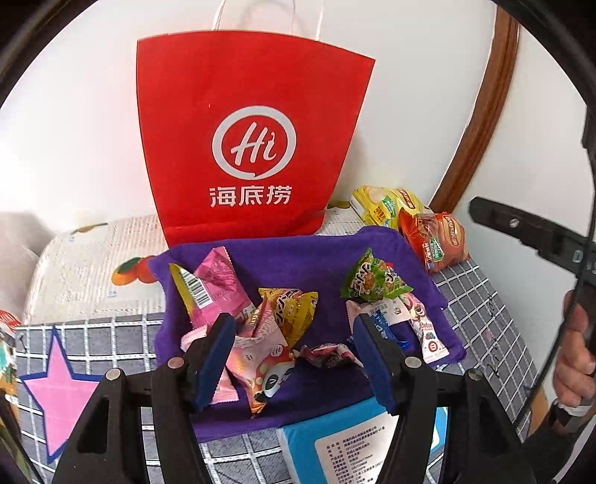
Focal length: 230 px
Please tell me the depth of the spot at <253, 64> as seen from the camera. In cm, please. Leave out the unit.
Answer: 14.0
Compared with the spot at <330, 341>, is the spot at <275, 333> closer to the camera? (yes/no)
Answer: yes
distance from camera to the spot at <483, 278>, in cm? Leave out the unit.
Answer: 38.9
